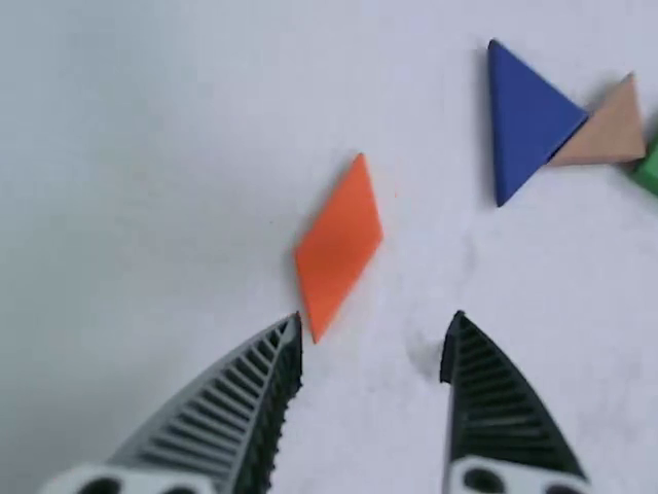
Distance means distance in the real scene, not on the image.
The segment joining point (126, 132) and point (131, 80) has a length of 0.9 in.
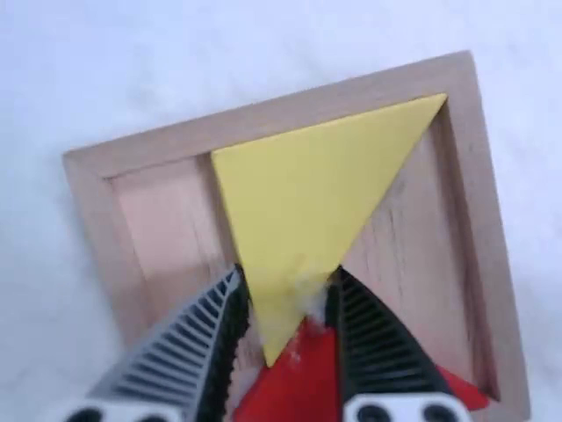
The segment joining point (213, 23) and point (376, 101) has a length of 2.7 in.
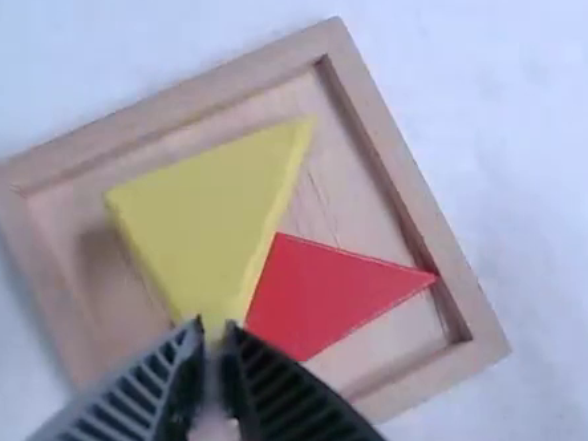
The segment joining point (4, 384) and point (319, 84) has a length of 5.3 in.
